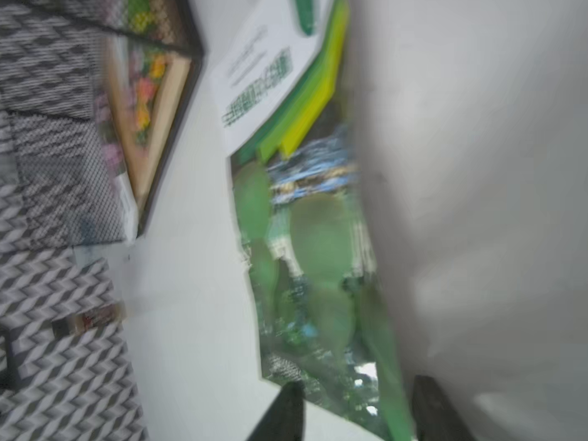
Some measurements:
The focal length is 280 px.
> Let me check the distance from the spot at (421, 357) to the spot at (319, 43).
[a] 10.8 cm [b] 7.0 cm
a
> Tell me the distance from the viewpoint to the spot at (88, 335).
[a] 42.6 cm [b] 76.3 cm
b
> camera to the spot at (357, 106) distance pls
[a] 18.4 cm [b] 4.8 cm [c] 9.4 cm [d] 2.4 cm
c
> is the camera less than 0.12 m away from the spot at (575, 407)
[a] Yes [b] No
a
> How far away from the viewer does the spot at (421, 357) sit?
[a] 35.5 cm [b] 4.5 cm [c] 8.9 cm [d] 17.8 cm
c
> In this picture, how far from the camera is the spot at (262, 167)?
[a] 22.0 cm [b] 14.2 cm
b
